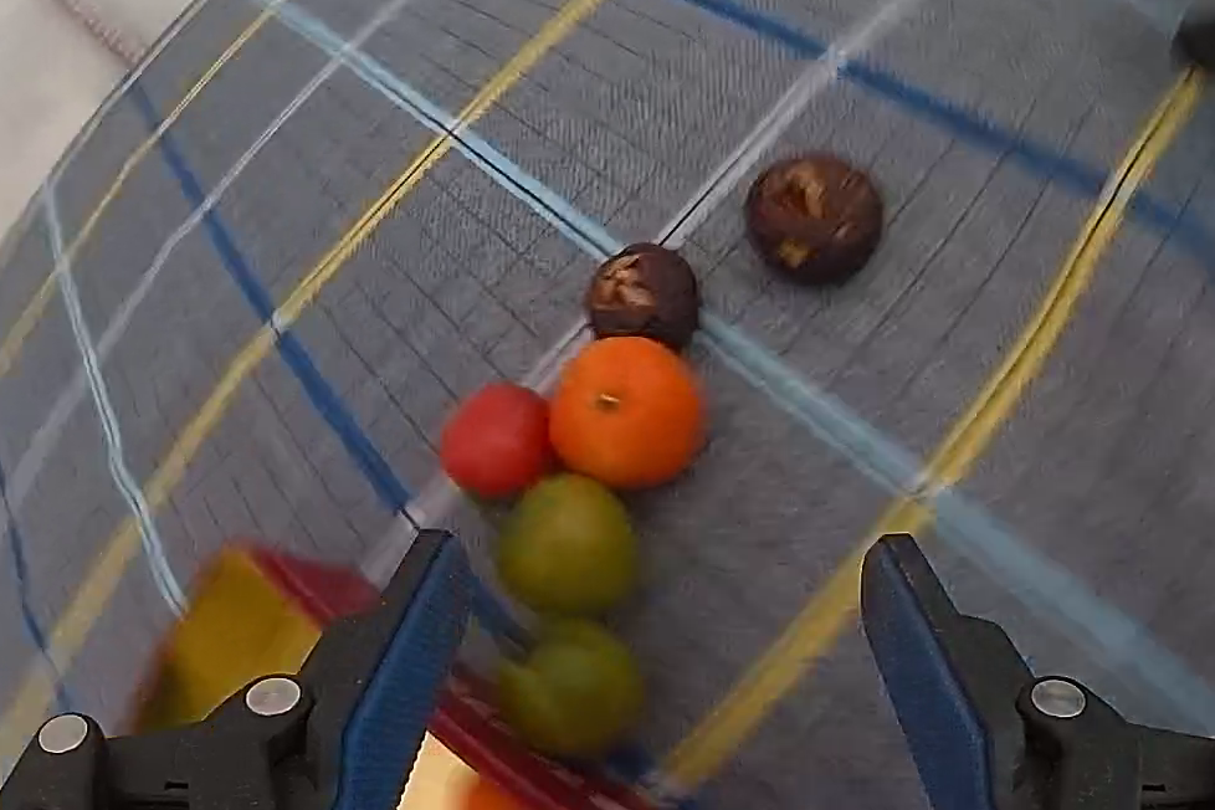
From the camera's view, does putting your hand on the left side of the brown fruit near (x=814, y=206) and pushing move the brown fruit near (x=814, y=206) toward the red tomato near (x=496, y=454)?
Options: yes | no
=> no
When a scanner sweeps this picture from top to bottom, does it reach the red tomato near (x=496, y=454) later than the brown fruit near (x=814, y=206)?
Options: no | yes
=> yes
Would the test x > width / 2 evaluate to true for the brown fruit near (x=814, y=206)?
Options: no | yes
=> yes
In top-left-origin pixel coordinates, would checking whether the y of the red tomato near (x=496, y=454) exceeds the y of the brown fruit near (x=814, y=206) return true?
Options: no | yes
=> yes
